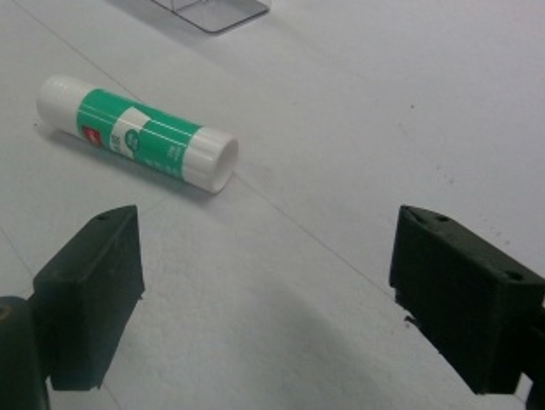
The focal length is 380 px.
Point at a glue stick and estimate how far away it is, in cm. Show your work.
Position in the image: (183, 149)
Opposite edges: (126, 156), (145, 105)
Span in the image = √((145 - 126)² + (156 - 105)²) = 54 px
Physical span ≈ 2.4 cm
Distance from the camera = focal length × physical span / span in the image = 380 × 2.4 / 54 = 16.9 cm
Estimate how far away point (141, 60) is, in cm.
23.4
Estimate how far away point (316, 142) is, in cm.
19.1
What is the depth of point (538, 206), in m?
0.169
